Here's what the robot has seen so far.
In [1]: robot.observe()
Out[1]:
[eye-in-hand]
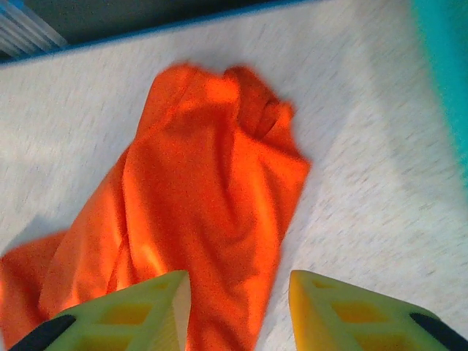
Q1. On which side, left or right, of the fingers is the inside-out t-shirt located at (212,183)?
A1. Left

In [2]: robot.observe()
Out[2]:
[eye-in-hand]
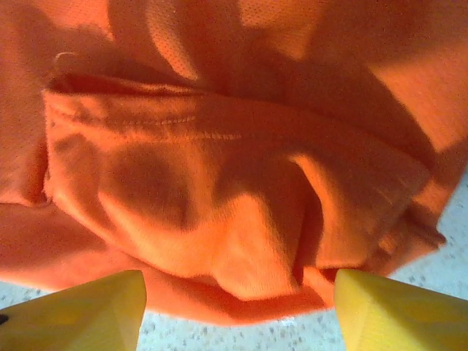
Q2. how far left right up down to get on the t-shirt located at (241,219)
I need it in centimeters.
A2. Right 0.1 centimetres, up 1.1 centimetres

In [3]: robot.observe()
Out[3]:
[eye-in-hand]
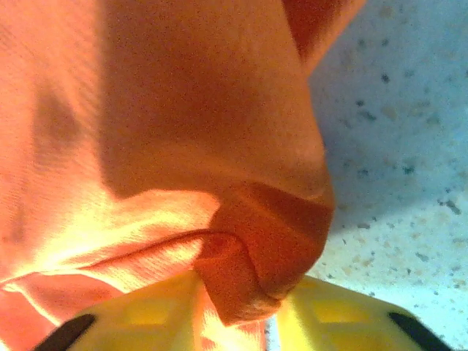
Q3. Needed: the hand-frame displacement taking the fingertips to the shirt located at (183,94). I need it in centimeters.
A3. Left 1.5 centimetres, up 5.9 centimetres, forward 0.7 centimetres

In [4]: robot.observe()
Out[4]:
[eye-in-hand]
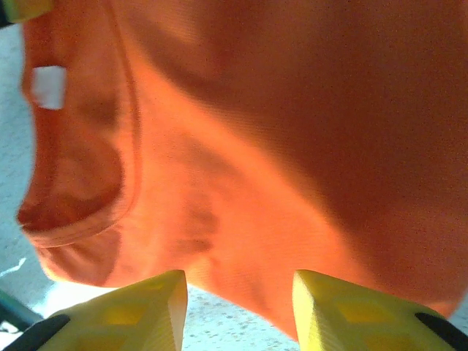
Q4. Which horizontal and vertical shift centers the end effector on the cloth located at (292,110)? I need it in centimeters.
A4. Right 2.6 centimetres, up 4.1 centimetres

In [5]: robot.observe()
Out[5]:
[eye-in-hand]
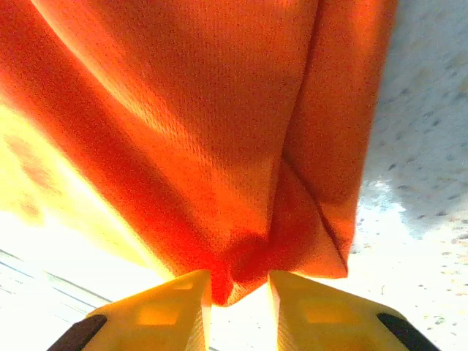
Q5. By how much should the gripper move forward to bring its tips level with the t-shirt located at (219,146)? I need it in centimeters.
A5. 1.8 centimetres

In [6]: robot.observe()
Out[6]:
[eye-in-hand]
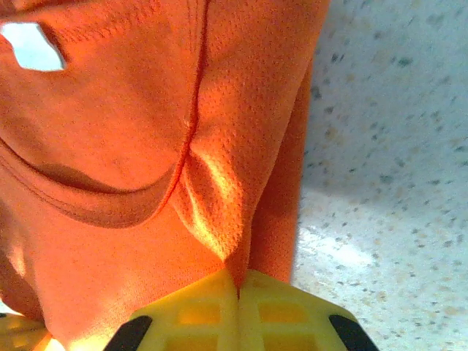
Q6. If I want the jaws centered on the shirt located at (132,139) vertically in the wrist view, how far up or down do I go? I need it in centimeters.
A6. Up 3.1 centimetres

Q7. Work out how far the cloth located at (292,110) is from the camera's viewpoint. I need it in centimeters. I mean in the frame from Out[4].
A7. 13.7 centimetres

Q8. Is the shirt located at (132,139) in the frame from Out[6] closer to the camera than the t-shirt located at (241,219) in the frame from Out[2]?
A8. No

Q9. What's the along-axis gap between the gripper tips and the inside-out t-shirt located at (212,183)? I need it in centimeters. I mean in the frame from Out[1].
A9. 22.6 centimetres

